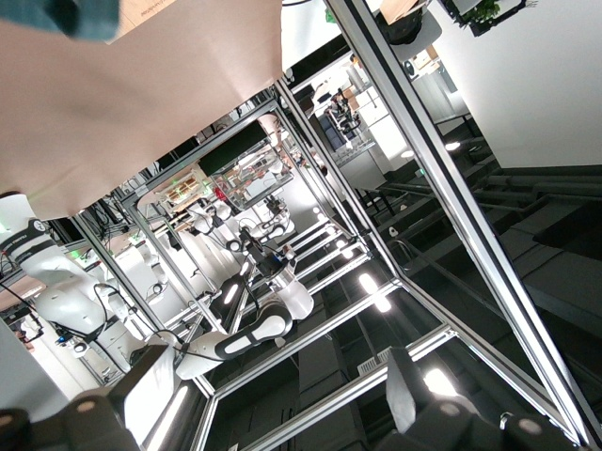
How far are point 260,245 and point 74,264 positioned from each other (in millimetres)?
592

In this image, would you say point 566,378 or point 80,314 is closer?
point 566,378

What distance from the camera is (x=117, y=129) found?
110.6 cm

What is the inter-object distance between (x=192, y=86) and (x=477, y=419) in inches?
48.84

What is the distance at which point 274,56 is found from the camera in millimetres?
1385

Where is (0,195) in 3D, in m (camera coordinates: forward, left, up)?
(1.032, 0.866, 0.096)

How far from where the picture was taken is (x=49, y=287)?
1.035 meters

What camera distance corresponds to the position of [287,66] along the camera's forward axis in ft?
5.316

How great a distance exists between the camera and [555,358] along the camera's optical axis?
625 mm

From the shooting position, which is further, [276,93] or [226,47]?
[276,93]

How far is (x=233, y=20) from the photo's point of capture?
3.011 ft

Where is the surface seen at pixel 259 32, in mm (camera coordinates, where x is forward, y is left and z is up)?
(1085, 134, 591)

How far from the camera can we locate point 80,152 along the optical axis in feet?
3.599

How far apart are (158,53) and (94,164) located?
0.610 m

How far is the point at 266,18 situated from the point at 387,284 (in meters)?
1.281

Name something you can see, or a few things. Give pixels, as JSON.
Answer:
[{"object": "cup", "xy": [80, 14]}]

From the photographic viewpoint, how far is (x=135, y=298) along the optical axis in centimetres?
180.3

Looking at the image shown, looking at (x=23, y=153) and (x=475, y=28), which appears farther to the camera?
(x=475, y=28)
